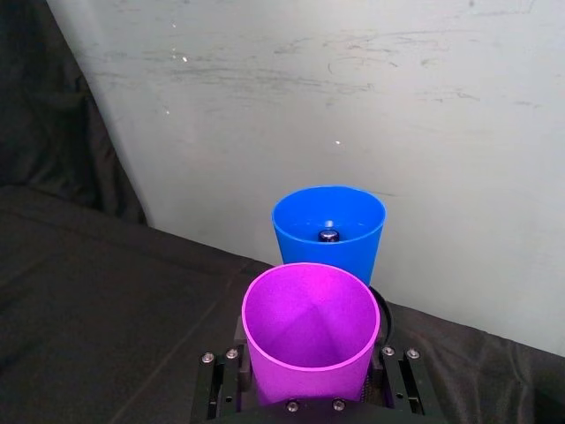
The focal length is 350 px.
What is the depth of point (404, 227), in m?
0.65
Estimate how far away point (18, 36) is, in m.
0.66
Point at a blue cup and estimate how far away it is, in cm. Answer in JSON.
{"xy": [350, 211], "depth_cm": 22.1}
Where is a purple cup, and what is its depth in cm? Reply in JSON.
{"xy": [311, 317], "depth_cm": 15.6}
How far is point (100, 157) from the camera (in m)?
0.86
